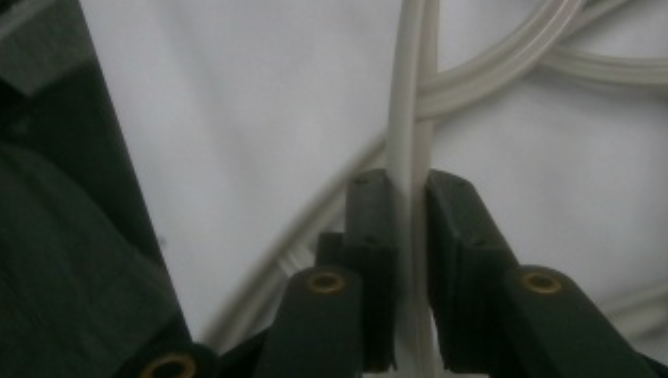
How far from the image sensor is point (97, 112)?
322mm

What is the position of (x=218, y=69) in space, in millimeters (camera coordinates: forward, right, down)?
(194, -47, -50)

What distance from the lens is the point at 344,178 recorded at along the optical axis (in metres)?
0.16

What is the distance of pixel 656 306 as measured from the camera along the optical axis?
114 mm

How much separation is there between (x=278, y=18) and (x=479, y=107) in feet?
0.30

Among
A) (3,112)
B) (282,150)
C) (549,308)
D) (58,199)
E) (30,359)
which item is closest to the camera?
(549,308)

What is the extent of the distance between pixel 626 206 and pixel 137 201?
9.78 inches

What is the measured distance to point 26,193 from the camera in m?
0.29

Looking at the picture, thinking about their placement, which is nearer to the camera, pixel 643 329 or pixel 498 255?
pixel 498 255

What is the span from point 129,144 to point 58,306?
0.12m

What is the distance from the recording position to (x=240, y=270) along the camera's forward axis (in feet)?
0.56

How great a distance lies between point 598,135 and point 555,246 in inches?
1.54

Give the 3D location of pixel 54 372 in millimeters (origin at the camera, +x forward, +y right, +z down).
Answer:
(253, -145, 96)

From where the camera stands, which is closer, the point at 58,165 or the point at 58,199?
the point at 58,199

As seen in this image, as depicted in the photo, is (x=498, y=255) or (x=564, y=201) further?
(x=564, y=201)

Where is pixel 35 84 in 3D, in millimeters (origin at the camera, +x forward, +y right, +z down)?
(1177, -734, -259)

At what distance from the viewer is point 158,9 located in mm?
211

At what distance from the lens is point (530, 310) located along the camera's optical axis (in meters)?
0.06

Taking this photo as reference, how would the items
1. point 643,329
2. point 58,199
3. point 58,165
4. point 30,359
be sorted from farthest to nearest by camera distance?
1. point 58,165
2. point 58,199
3. point 30,359
4. point 643,329

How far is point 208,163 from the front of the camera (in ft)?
0.61

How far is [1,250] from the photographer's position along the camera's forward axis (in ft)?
0.93

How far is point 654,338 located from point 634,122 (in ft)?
0.22

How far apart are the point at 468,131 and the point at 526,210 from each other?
1.29 inches
